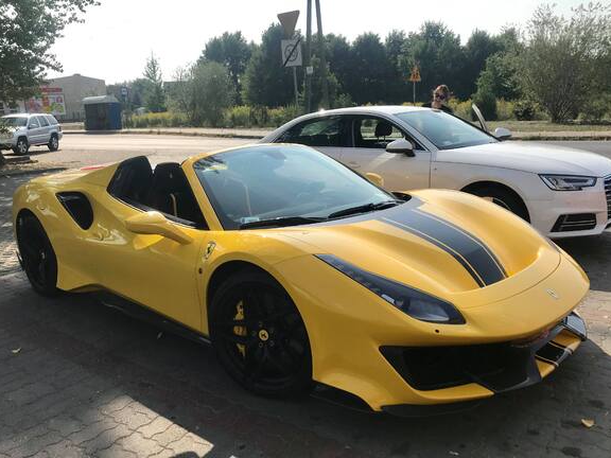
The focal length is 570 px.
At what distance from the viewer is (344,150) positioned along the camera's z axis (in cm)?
658

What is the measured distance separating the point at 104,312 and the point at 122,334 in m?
0.55

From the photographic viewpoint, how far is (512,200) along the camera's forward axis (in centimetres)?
530

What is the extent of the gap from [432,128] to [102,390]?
4430mm

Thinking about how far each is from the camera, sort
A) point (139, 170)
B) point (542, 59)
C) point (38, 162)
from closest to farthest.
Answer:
point (139, 170) < point (38, 162) < point (542, 59)

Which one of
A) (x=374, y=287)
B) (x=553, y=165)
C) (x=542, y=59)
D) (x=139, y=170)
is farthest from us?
(x=542, y=59)

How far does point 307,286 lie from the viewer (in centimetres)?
258

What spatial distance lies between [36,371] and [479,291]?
2.68 metres

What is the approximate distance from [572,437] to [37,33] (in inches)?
672

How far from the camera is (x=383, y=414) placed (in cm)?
258

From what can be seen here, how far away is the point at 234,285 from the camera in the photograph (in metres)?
2.89

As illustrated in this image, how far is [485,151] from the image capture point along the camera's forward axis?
5708 millimetres

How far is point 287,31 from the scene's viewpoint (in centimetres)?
1379

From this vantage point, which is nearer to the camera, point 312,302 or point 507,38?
point 312,302

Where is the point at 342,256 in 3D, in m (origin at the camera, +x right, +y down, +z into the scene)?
(0.17, 0.13, 2.66)

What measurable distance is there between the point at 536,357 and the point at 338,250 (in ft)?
3.49

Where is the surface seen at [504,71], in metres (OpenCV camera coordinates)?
(9.85, -7.80, 28.21)

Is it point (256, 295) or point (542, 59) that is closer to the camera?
point (256, 295)

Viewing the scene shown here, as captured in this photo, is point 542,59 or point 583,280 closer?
point 583,280

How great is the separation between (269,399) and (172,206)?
1.48m

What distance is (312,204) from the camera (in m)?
3.43

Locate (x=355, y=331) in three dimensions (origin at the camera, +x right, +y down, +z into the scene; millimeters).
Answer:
(215, 438, 2430)

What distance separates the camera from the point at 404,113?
640 centimetres
